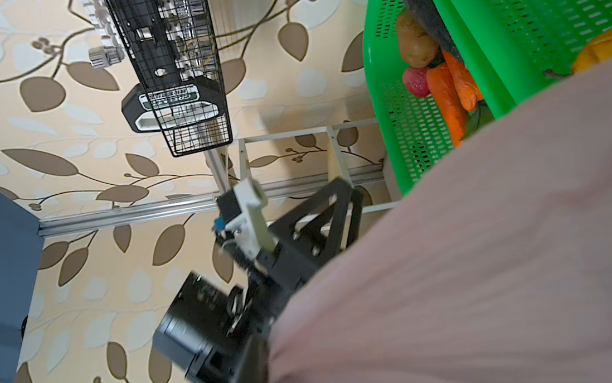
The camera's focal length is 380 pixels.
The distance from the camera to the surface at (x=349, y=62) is 68 centimeters.
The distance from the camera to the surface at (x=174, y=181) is 93 centimeters.
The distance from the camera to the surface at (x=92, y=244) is 98 centimeters.
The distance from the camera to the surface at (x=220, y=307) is 37 centimeters.
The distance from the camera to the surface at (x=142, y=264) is 96 centimeters.
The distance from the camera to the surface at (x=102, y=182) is 87 centimeters.
